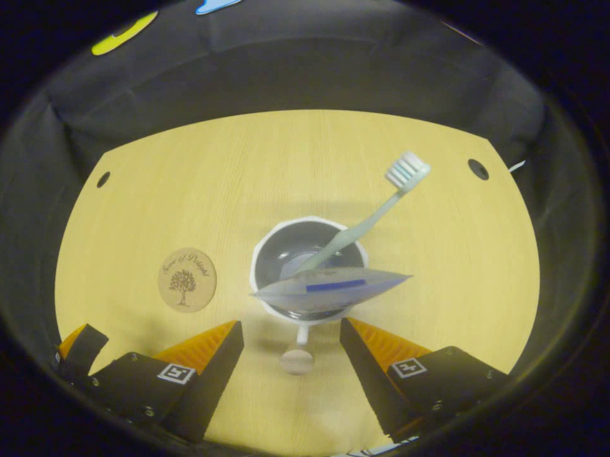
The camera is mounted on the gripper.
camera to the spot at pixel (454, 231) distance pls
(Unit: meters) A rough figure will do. about 0.23 m
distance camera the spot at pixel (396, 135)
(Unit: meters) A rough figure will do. about 0.31 m
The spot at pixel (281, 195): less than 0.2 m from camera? no
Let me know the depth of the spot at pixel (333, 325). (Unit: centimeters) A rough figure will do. about 19 cm
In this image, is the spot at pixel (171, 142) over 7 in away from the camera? yes
